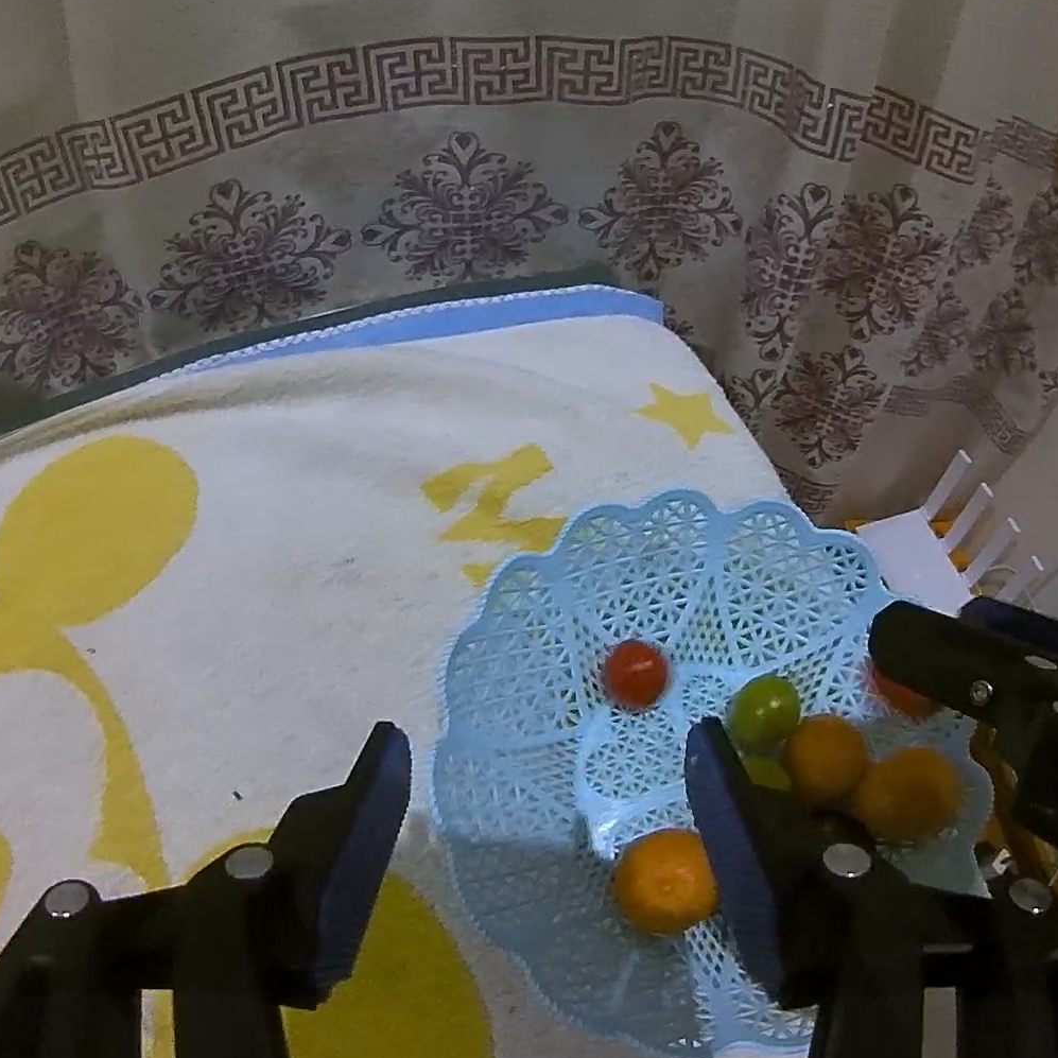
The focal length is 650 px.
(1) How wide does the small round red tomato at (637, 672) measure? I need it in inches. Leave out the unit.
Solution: 1
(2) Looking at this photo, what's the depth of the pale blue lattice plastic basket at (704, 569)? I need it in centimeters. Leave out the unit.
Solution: 28
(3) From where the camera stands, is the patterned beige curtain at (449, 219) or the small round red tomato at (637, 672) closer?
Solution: small round red tomato
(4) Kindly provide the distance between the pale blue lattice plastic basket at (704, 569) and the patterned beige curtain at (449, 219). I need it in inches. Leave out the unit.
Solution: 12
